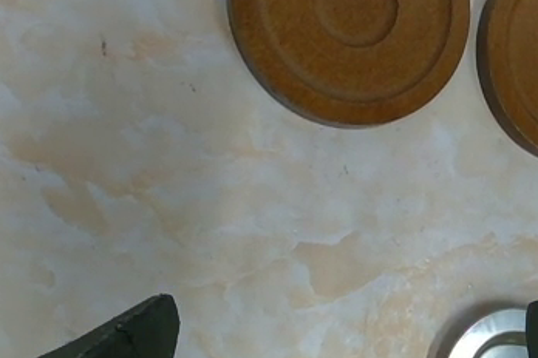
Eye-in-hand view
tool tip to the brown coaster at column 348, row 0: 16.9 centimeters
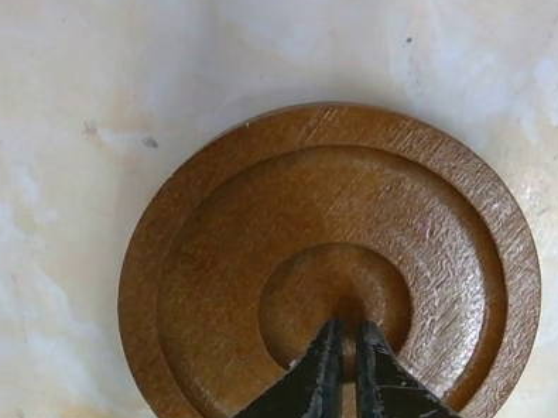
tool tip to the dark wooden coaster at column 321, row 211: 3.6 centimeters
